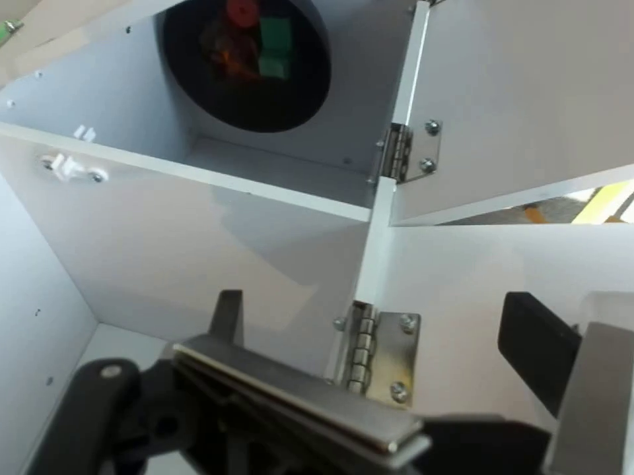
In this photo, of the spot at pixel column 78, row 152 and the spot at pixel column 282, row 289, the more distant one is the spot at pixel column 282, row 289.
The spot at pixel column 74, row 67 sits 35.7 cm from the camera.
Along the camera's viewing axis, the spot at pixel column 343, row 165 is 64.4 cm out.
